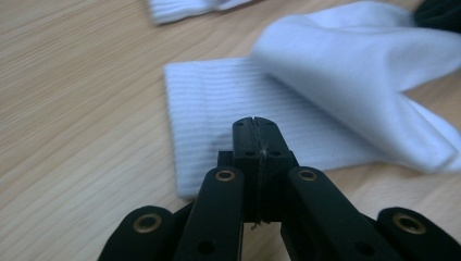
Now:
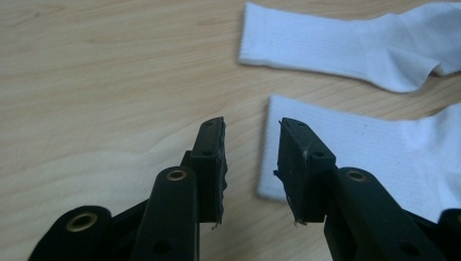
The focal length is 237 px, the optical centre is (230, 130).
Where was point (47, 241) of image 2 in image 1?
on the gripper
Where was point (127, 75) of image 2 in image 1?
out of view
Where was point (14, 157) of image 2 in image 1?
out of view
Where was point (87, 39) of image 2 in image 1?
out of view
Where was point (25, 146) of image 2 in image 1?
out of view
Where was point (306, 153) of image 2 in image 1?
on the gripper
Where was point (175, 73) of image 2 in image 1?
out of view
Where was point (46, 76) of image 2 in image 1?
out of view
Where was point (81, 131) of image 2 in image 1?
out of view
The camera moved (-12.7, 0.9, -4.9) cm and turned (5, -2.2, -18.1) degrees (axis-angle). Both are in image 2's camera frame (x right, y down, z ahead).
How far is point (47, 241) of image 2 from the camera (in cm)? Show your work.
In image 1: it moves with the camera, so can't triangulate
Estimated depth ≈ 5.2 cm
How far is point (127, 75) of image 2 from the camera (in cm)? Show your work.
In image 1: out of view, so can't triangulate
Estimated depth ≈ 17.6 cm
